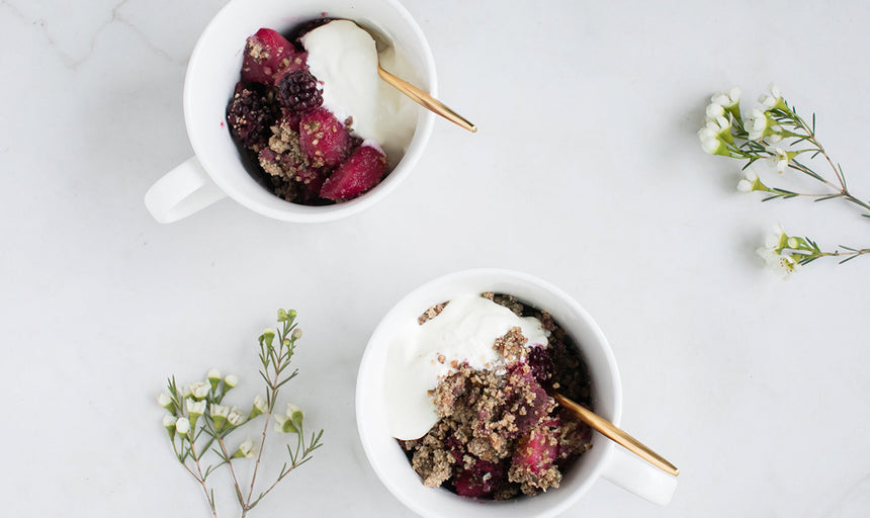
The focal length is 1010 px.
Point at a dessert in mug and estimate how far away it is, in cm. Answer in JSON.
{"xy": [486, 398], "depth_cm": 39.5}
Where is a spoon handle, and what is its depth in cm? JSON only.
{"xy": [617, 435], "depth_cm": 38.7}
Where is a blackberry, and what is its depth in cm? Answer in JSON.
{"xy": [251, 115], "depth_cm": 42.2}
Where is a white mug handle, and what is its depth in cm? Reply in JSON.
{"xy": [181, 192], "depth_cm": 40.1}
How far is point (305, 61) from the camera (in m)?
0.418
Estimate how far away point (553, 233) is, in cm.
48.0
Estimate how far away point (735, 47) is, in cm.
48.9
